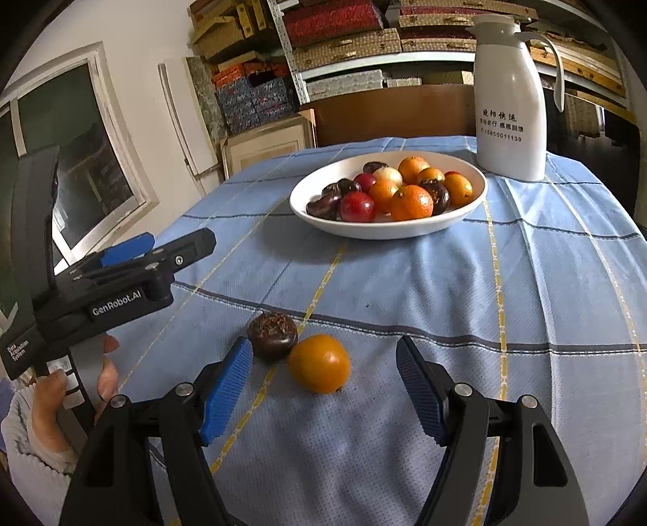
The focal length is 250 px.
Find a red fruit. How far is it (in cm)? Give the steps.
Pixel: (356, 207)
Edge pixels: (339, 206), (375, 206)
Apparent size = 375 - 339 = 36 px
True size ≈ 3.7 cm
Distance = focal length * true size / apparent size = 250 * 3.7 / 36 = 25.7 cm
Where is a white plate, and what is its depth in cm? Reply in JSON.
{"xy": [308, 189], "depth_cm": 35.4}
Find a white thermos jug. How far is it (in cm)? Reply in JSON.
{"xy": [506, 119], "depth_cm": 24.9}
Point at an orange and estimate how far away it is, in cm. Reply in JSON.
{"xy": [318, 362], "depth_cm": 13.4}
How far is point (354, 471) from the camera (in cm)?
10.5
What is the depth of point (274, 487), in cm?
10.3
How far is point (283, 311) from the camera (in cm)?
21.5
